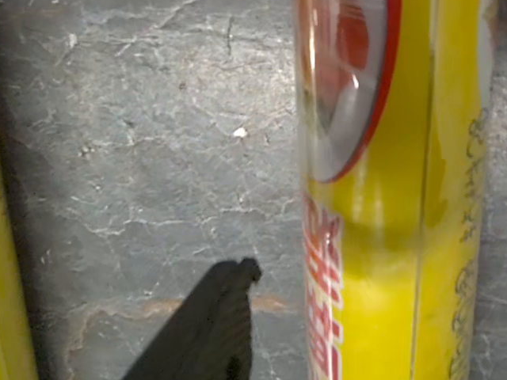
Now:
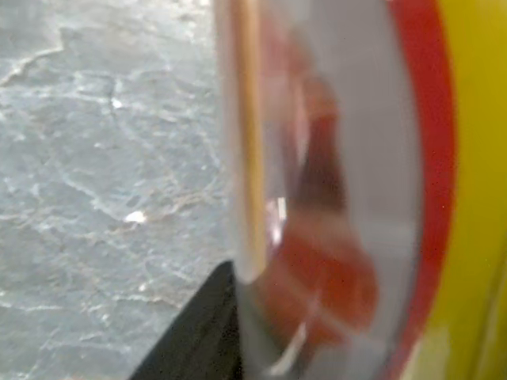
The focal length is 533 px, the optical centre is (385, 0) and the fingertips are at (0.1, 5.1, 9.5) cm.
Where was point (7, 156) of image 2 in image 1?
[157, 85]
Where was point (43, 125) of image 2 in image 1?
[183, 58]
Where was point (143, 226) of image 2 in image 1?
[245, 140]
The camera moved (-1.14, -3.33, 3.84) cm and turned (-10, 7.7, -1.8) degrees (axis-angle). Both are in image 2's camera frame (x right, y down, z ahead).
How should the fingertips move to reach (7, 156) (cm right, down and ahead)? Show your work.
In image 1: (157, 85)
Lens distortion: small
Corrected for the turn = (157, 85) rotated by (10, -7.7, 1.8) degrees = (69, -15)
Shift in y = -15 − 156 = -171 px
Pixels from centre = -15 − 0 = -15 px
Depth = (focal length × move down − pixels from centre × move ahead) ÷ shift = (533 × (-3.33) − (-15) × 3.84) ÷ (-171) = (-1774.89 − (-57.6)) ÷ (-171) = -1717.29 ÷ (-171) = 10.0 cm
Right of the camera ≈ -7.1 cm
Down from the camera ≈ 2.7 cm
From the fingertips = (right, down, depth) − fingertips = (-7.1, 2.7, 10.0) − (0.1, 5.1, 9.5) = (-7.2, -2.4, 0.5) cm
Is that point where the fingertips would close? no
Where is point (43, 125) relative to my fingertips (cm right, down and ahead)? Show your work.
In image 1: (183, 58)
Lens distortion: small
Corrected for the turn = (183, 58) rotated by (10, -7.7, 1.8) degrees = (96, -43)
Shift in y = -43 − 125 = -168 px
Pixels from centre = -43 − 0 = -43 px
Depth = (focal length × move down − pixels from centre × move ahead) ÷ shift = (533 × (-3.33) − (-43) × 3.84) ÷ (-168) = (-1774.89 − (-165.12)) ÷ (-168) = -1609.77 ÷ (-168) = 9.6 cm
Right of the camera = (x − centre x) × depth ÷ focal length = (43 − 385) × 9.6 ÷ 533 = -6.2 cm
Down from the camera = (y − centre y) × depth ÷ focal length = (125 − 0) × 9.6 ÷ 533 = 2.3 cm
From the fingertips = (right, down, depth) − fingertips = (-6.2, 2.3, 9.6) − (0.1, 5.1, 9.5) = (-6.3, -2.8, 0.1) cm
Is that point where the fingertips would close? no
